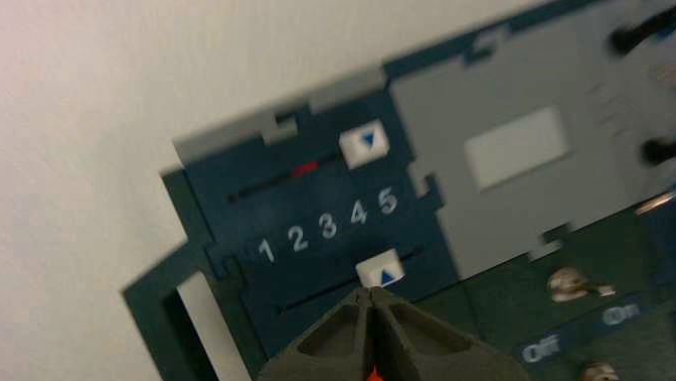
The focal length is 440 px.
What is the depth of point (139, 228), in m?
0.273
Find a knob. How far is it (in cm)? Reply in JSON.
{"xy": [382, 269], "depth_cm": 19.8}
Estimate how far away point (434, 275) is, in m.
0.208
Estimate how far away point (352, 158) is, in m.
0.190
